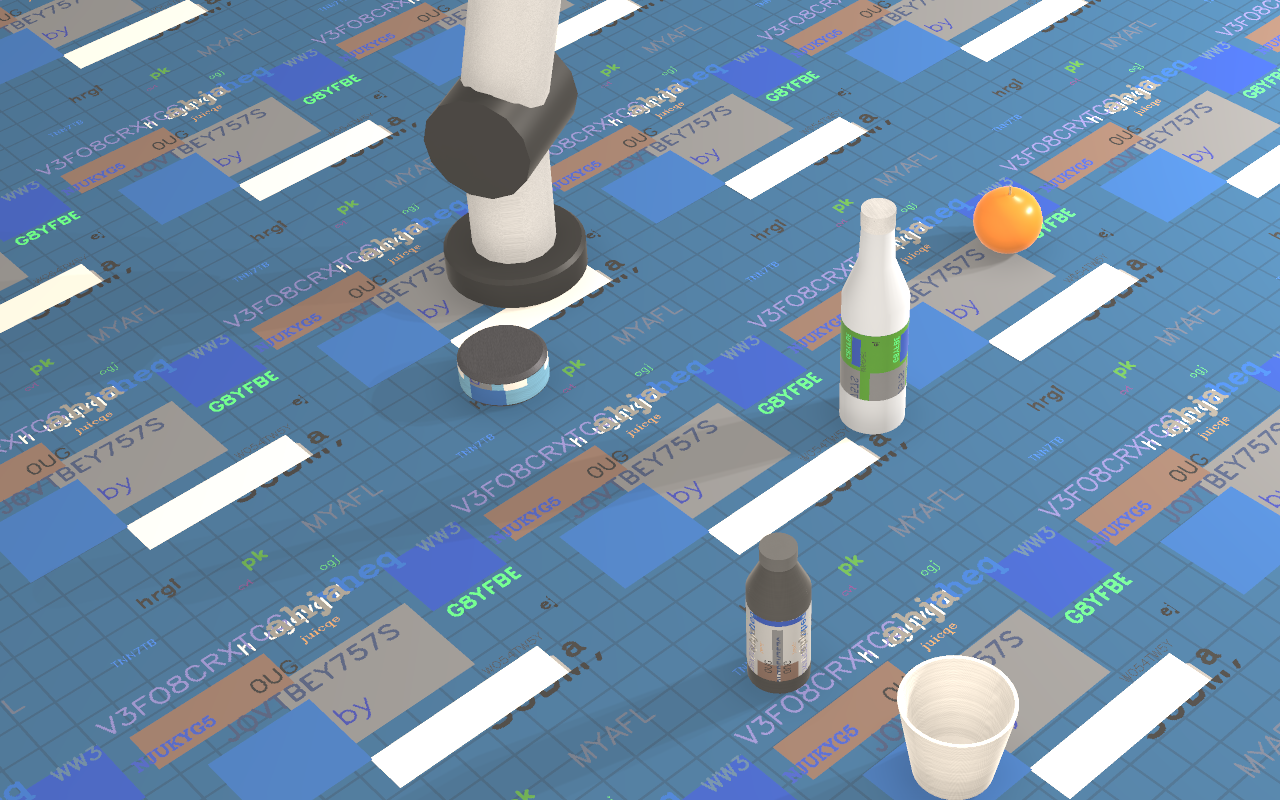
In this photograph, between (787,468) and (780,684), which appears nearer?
(780,684)

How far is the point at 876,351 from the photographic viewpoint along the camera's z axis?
75.70 inches

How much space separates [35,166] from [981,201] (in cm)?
101.2

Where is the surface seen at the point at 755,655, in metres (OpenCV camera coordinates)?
(0.092, 0.203, 1.744)

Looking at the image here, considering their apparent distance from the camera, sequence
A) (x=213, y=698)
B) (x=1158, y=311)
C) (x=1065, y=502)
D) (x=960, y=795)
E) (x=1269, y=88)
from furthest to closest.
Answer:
(x=1269, y=88), (x=1158, y=311), (x=1065, y=502), (x=213, y=698), (x=960, y=795)

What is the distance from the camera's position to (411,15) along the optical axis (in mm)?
2569

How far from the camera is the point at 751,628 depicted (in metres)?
1.728

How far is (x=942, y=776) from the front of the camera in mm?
1649

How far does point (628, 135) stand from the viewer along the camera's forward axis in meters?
2.363

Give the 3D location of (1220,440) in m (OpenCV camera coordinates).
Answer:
(0.518, 0.036, 1.960)

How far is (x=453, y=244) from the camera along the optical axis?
85.53 inches

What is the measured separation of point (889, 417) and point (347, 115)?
2.540 ft

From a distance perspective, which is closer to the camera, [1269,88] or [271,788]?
[271,788]

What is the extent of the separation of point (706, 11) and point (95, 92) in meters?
0.702

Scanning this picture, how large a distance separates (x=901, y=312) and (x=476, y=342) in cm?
41.0

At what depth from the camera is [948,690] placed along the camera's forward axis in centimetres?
169.3

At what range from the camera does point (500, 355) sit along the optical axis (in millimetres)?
2040
